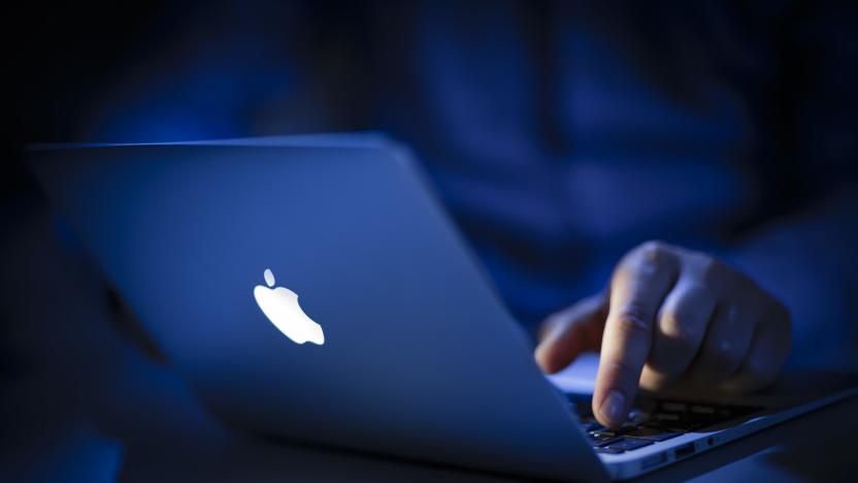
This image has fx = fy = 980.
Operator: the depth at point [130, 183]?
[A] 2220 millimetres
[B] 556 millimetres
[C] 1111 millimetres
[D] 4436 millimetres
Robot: [B]
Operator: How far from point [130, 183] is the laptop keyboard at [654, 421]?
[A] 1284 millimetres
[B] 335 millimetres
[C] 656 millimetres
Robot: [B]
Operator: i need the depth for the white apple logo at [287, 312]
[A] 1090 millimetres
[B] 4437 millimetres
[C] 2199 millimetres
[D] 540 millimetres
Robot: [D]
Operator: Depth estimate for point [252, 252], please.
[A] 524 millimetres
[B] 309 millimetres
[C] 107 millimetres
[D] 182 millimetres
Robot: [A]
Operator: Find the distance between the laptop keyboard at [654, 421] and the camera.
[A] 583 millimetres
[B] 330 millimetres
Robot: [A]
